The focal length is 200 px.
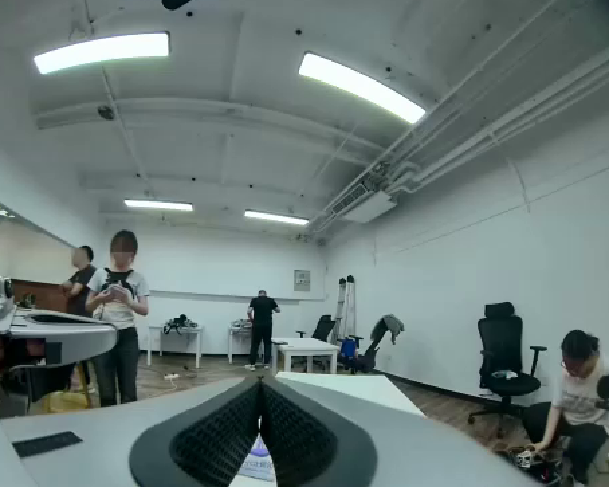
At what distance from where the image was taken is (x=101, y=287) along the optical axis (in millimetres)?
930

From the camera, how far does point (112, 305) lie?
94.4cm

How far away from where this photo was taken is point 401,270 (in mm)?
3321

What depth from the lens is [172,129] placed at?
7.440 ft

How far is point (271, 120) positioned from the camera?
2545mm

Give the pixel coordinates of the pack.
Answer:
(258, 464)

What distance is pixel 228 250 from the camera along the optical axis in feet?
14.52

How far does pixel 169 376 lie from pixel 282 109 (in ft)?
13.39

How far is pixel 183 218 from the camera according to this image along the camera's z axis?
156.79 inches

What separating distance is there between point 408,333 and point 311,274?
2.78m

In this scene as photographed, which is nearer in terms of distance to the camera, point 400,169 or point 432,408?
point 432,408

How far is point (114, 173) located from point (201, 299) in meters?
3.05

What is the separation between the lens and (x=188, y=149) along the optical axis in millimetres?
2644

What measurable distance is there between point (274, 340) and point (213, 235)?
3058 mm

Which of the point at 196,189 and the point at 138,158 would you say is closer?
the point at 138,158

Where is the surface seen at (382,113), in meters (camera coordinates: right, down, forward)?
(1.087, -1.736, 2.549)

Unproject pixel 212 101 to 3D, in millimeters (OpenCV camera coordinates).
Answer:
(-974, -1702, 2008)

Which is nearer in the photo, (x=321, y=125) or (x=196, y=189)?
(x=321, y=125)
